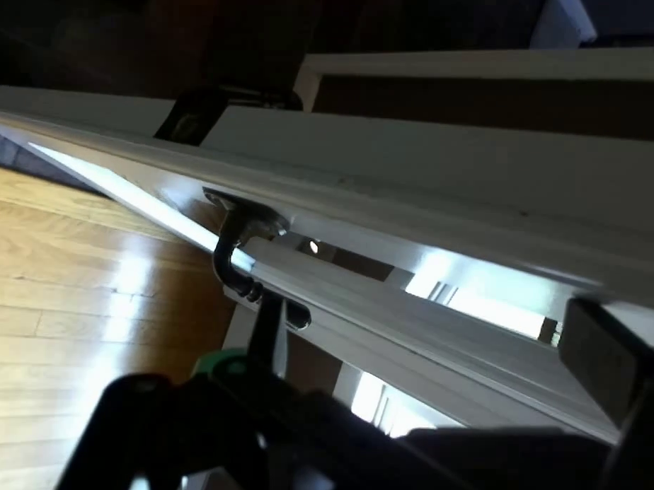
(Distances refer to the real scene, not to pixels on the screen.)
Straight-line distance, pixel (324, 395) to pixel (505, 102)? 40.4 inches
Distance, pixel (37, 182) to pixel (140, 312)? 15.5 inches
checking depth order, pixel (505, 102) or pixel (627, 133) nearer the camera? pixel (627, 133)
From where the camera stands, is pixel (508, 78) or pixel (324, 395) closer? pixel (324, 395)
